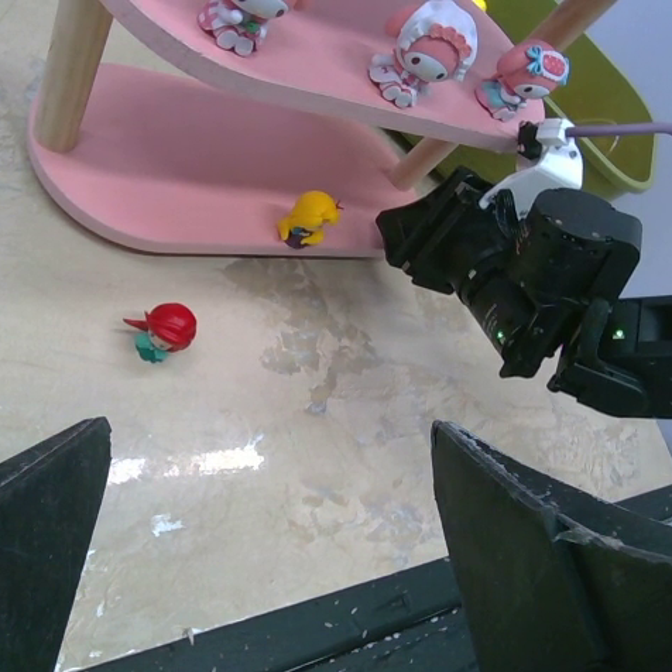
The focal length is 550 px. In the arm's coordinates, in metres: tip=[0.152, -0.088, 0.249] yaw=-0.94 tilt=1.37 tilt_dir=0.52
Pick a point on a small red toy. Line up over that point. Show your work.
Small red toy: pixel (168, 325)
Where the gripper would land: (88, 549)
Offset right in the picture ~ 0.018 m
Offset up in the picture ~ 0.139 m
Picture right, in the arm's axes = (cos(yaw), sin(yaw)) = (cos(-0.94), sin(-0.94)) = (0.590, -0.808)
Picture up, in the arm's axes = (-sin(yaw), cos(yaw)) = (0.808, 0.590)
Move = offset right * picture right + offset up * picture up = 0.018 * (0.590, -0.808) + 0.139 * (0.808, 0.590) = (0.123, 0.067) m
Goal = tip + move = (0.152, -0.088) + (0.123, 0.067) = (0.275, -0.021) m
Distance to move = sqrt(0.123**2 + 0.067**2) = 0.140 m
Lined up before moving (within 0.02 m)? 0.140 >= 0.02, so no
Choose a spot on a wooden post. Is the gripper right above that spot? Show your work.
Wooden post: pixel (58, 137)
Where the gripper would land: (88, 549)
Offset right in the picture ~ -0.078 m
Offset up in the picture ~ 0.263 m
Picture right, in the arm's axes = (cos(yaw), sin(yaw)) = (cos(-0.94), sin(-0.94)) = (0.590, -0.808)
Picture up, in the arm's axes = (-sin(yaw), cos(yaw)) = (0.808, 0.590)
Move = offset right * picture right + offset up * picture up = -0.078 * (0.590, -0.808) + 0.263 * (0.808, 0.590) = (0.166, 0.218) m
Goal = tip + move = (0.152, -0.088) + (0.166, 0.218) = (0.318, 0.130) m
Distance to move = sqrt(0.166**2 + 0.218**2) = 0.274 m
Lined up (within 0.02 m)? 0.274 >= 0.02, so no
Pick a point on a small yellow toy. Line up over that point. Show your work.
Small yellow toy: pixel (315, 211)
Where the gripper would land: (88, 549)
Offset right in the picture ~ 0.117 m
Offset up in the picture ~ 0.258 m
Picture right, in the arm's axes = (cos(yaw), sin(yaw)) = (cos(-0.94), sin(-0.94)) = (0.590, -0.808)
Picture up, in the arm's axes = (-sin(yaw), cos(yaw)) = (0.808, 0.590)
Move = offset right * picture right + offset up * picture up = 0.117 * (0.590, -0.808) + 0.258 * (0.808, 0.590) = (0.277, 0.058) m
Goal = tip + move = (0.152, -0.088) + (0.277, 0.058) = (0.429, -0.030) m
Distance to move = sqrt(0.277**2 + 0.058**2) = 0.283 m
Lined up before moving (within 0.02 m)? 0.283 >= 0.02, so no
